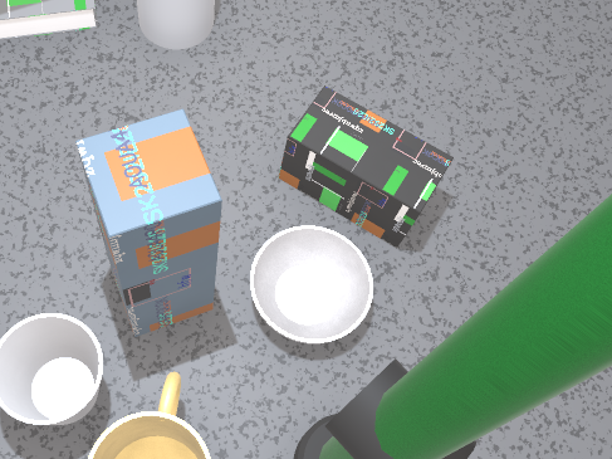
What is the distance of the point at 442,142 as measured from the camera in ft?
2.362

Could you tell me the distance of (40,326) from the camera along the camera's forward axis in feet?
1.736

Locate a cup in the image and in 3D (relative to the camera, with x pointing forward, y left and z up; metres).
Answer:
[47, 370], at (0.575, 0.208, -0.113)

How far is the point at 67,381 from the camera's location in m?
0.574

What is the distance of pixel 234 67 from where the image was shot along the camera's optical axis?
0.723 m

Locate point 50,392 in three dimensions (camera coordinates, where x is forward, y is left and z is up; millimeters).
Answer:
(569, 202, -130)

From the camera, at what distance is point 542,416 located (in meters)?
0.625

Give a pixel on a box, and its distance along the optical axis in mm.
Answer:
(156, 218), 417 mm

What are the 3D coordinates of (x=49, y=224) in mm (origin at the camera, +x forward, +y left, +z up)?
(629, 226, 4)

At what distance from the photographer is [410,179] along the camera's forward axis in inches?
24.00

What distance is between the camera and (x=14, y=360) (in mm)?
532

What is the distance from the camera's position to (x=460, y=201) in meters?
0.696
